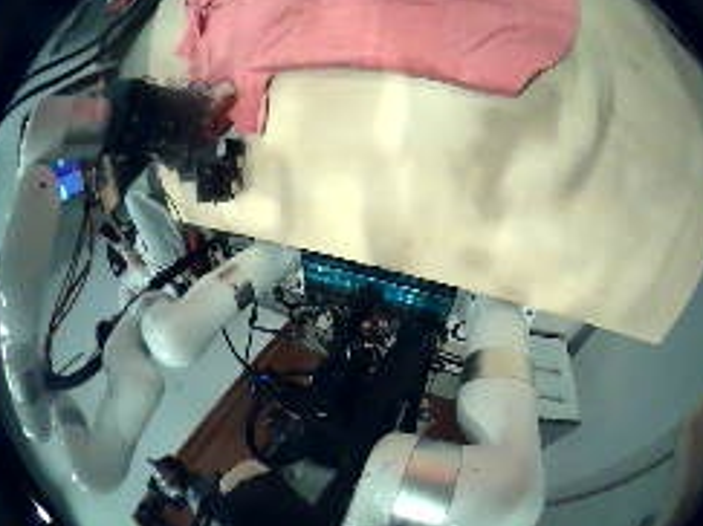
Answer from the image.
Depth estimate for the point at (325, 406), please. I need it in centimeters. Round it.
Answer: Approx. 24cm
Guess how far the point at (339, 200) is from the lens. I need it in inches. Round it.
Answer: Approx. 12in
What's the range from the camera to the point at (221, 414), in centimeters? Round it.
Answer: Approx. 117cm
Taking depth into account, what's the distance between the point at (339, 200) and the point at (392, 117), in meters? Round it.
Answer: Approx. 0.13m
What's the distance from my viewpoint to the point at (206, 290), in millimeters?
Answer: Approx. 324mm
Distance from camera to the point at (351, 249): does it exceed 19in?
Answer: No
